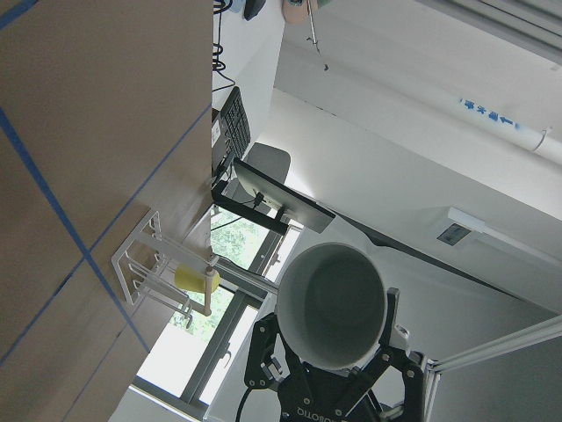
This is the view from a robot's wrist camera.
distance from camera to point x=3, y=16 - 33.8 centimetres
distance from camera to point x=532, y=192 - 236.3 centimetres
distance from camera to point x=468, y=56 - 251.9 centimetres
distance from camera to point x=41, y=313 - 60.4 centimetres
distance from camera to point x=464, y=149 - 243.5 centimetres
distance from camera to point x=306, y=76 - 251.6 centimetres
